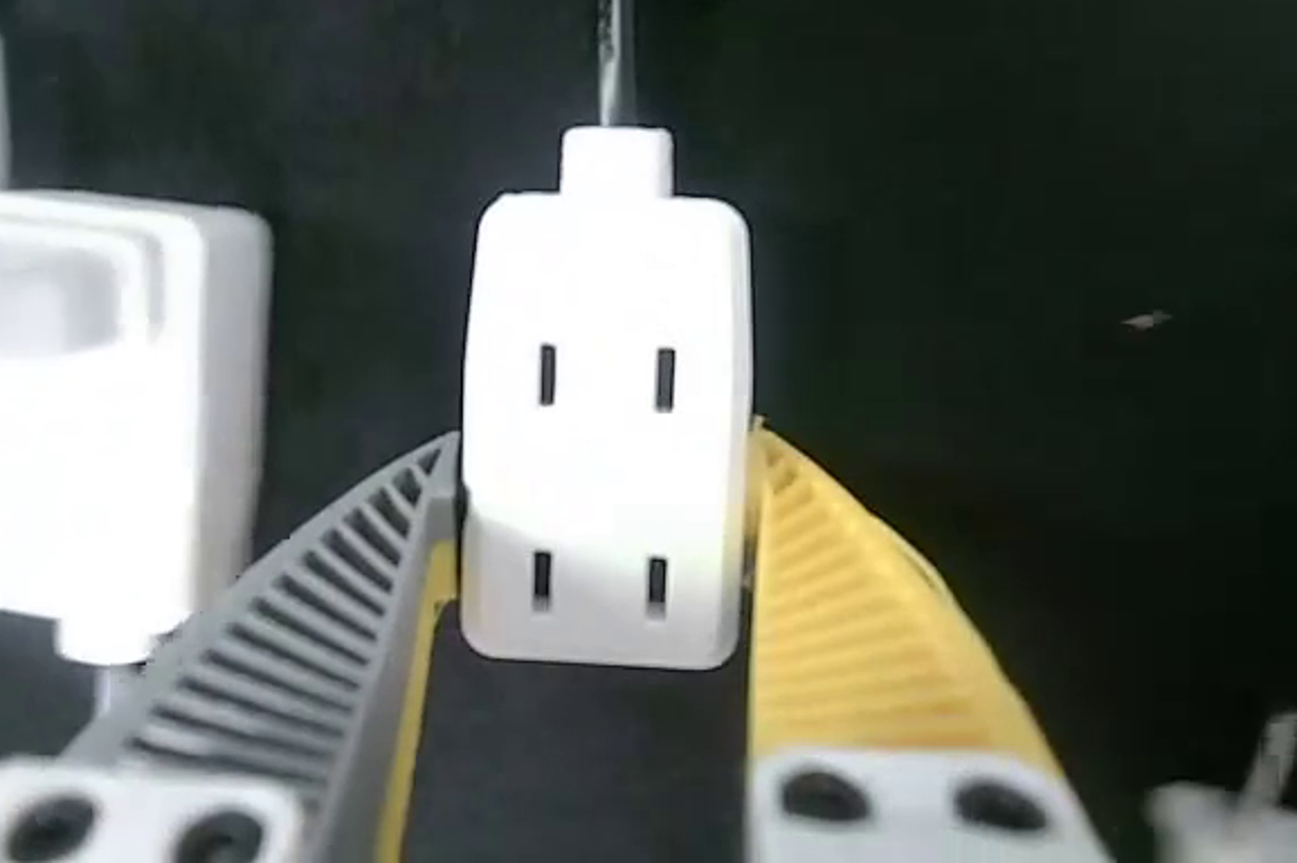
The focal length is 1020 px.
* **the white plug seen at (x=610, y=318) measured width:** 29 millimetres.
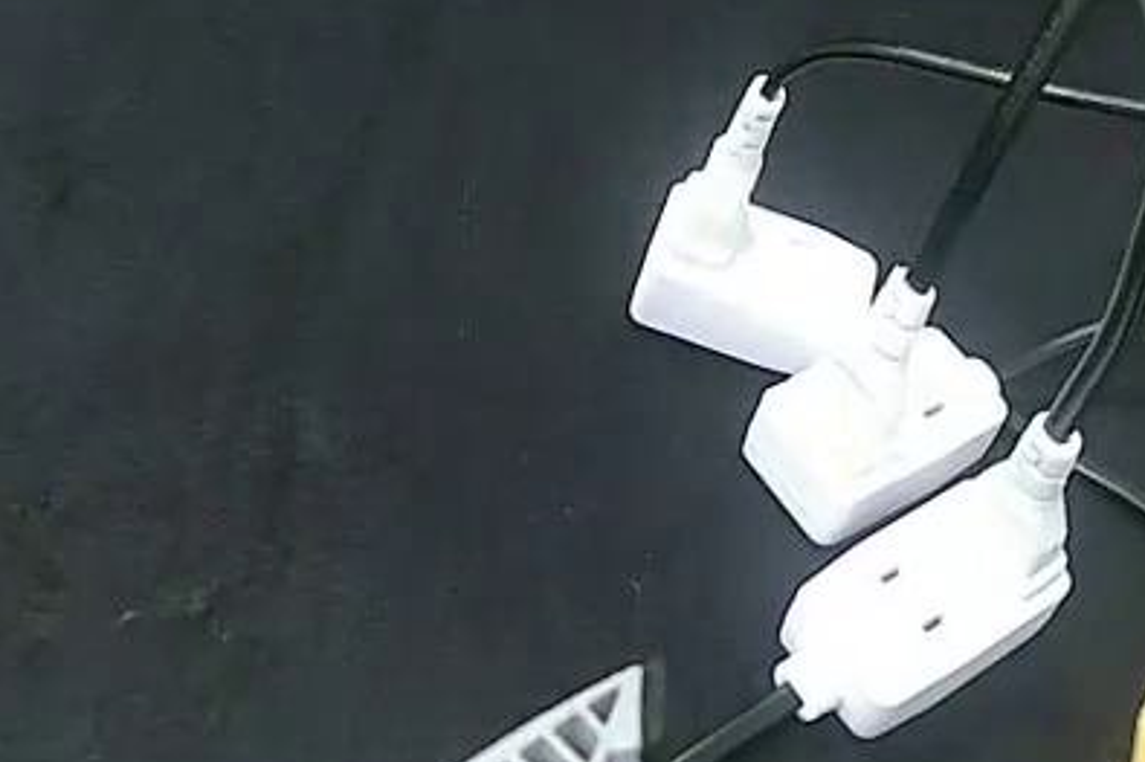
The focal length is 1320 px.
* **the white corded connector seen at (x=963, y=580) measured width:** 31 millimetres.
